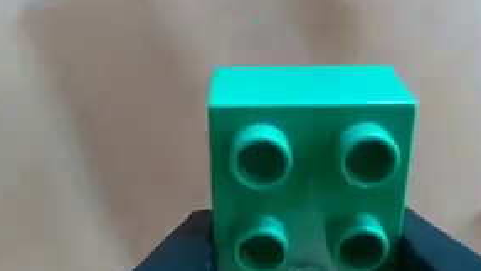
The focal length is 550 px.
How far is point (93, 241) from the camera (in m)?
0.163
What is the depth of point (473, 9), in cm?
15.0
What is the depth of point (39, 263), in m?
0.165
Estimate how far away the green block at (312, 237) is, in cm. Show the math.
Physical size ~ 3.0 cm
Opposite edges: (213, 240), (398, 236)
Apparent size = sqrt((398 - 213)**2 + (240 - 236)**2) = 185 px
Depth = focal length * physical size / apparent size = 550 * 3.0 / 185 = 8.9 cm
